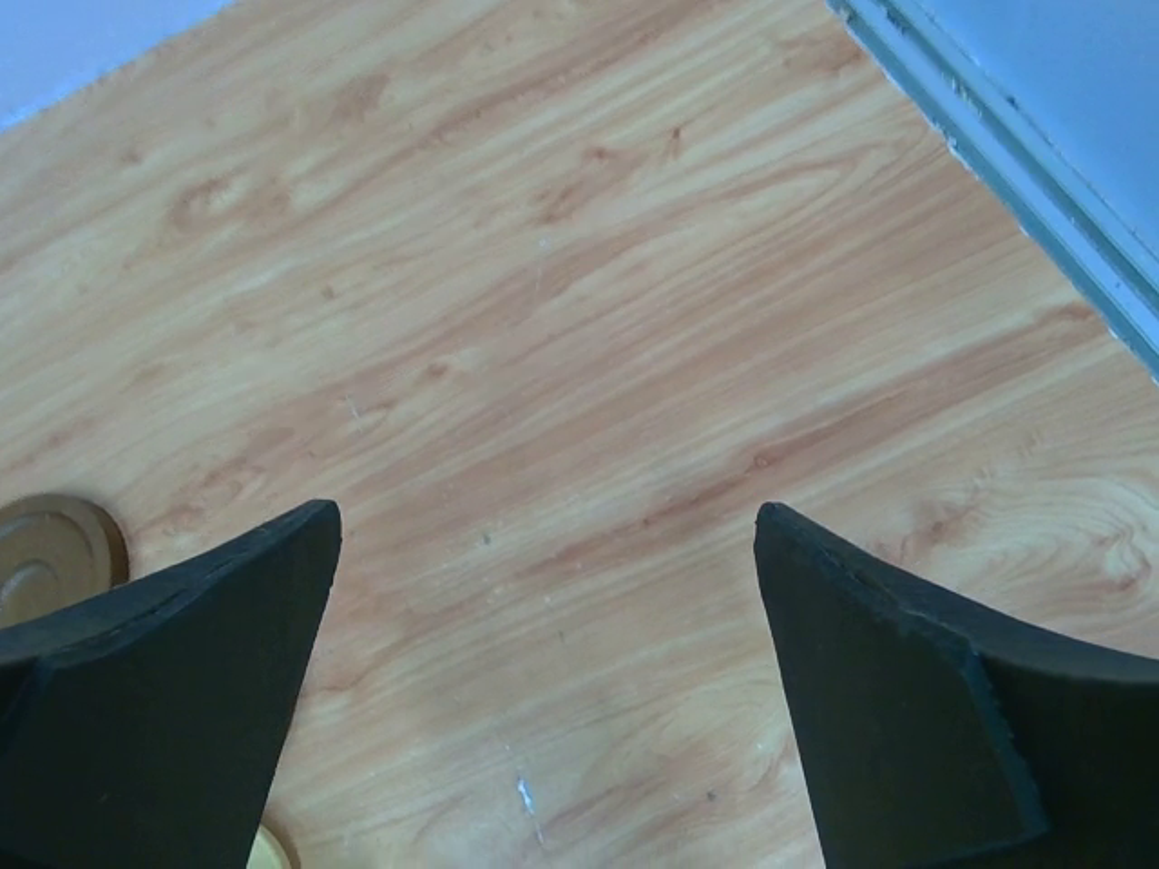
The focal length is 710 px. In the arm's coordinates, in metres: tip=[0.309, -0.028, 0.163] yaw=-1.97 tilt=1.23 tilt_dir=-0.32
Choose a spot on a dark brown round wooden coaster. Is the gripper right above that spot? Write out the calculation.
Dark brown round wooden coaster: pixel (62, 547)
Spot straight below the gripper: (640, 603)
Error right in the image ≈ -0.290 m
Error up in the image ≈ 0.033 m
Image right, in the arm's axes = (cos(yaw), sin(yaw)) = (cos(-1.97), sin(-1.97)) = (-0.389, -0.921)
Image up, in the arm's axes = (-sin(yaw), cos(yaw)) = (0.921, -0.389)
Move = error right · image right + error up · image up = -0.290 · (-0.389, -0.921) + 0.033 · (0.921, -0.389) = (0.143, 0.254) m
Goal = tip + move = (0.309, -0.028) + (0.143, 0.254) = (0.452, 0.226) m
Distance to move = √(0.143² + 0.254²) = 0.291 m
Lined up (within 0.02 m)? 0.291 ≥ 0.02, so no
